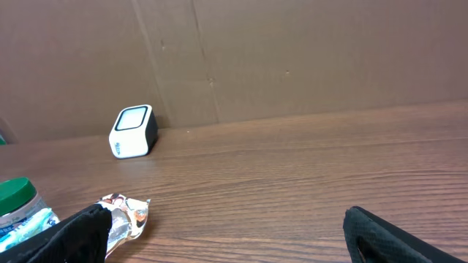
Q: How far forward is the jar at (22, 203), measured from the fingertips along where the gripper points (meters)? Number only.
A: 0.197
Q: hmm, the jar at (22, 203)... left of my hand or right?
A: left
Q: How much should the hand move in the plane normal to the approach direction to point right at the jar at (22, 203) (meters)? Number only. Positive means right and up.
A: [-0.311, -0.171]
